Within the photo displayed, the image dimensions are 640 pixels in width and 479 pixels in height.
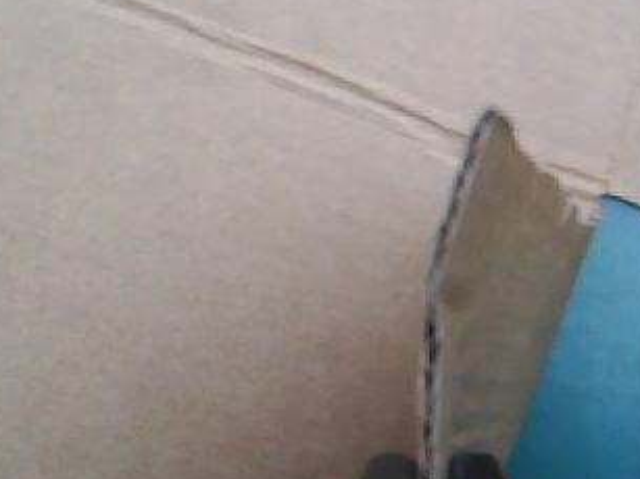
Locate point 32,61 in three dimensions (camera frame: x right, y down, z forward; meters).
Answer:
(-0.046, -0.029, 0.174)

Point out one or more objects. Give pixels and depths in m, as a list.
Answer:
- flat panel (65,221): 0.172 m

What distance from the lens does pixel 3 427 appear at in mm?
170

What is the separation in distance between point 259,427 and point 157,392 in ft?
0.057

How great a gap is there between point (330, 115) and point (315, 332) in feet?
0.115

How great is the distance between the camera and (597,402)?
15.9 centimetres

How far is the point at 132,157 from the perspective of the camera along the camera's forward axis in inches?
6.73

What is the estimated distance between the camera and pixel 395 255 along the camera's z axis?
6.48 inches

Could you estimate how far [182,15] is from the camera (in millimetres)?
171

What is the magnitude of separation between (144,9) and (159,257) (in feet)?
0.132

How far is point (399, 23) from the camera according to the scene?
166 millimetres

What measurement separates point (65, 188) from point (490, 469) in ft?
0.301

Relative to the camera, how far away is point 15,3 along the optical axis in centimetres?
17.5

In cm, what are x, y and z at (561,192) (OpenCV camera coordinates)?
(3.8, -0.7, 16.1)

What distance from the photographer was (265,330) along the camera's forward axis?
167 millimetres
